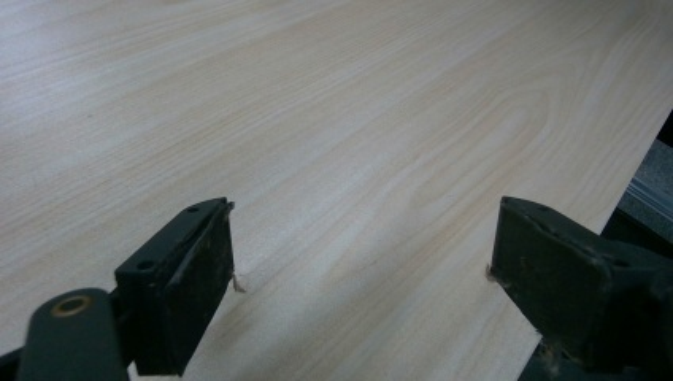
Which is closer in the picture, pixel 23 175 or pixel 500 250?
pixel 500 250

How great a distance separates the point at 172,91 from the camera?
0.158 metres

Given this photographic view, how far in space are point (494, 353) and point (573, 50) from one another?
23.3cm

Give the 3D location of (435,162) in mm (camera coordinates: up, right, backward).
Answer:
(13, 47, -164)

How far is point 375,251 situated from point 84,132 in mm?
126

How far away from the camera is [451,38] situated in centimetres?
22.4

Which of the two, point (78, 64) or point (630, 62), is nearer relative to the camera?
point (78, 64)

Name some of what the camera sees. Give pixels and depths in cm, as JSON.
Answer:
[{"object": "bare wooden table", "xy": [334, 119], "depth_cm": 16.7}]

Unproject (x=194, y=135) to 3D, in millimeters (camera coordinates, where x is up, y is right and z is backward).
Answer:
(24, -61, -147)

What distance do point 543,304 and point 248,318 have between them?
0.085 m

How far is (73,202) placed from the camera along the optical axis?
12.3cm

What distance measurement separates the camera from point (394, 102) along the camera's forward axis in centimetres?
18.1

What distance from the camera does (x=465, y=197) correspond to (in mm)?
156

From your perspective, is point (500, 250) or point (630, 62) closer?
point (500, 250)

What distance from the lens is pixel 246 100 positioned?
0.163 m

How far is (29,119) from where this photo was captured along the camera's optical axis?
13.7 centimetres

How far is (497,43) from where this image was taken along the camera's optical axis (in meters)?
0.232
